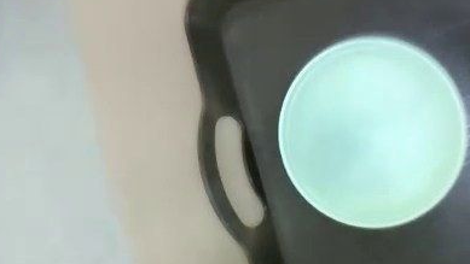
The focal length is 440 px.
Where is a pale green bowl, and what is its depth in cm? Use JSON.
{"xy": [371, 117], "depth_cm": 30.2}
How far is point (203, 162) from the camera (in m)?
0.304
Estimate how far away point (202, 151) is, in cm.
30.6
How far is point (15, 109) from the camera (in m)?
1.433
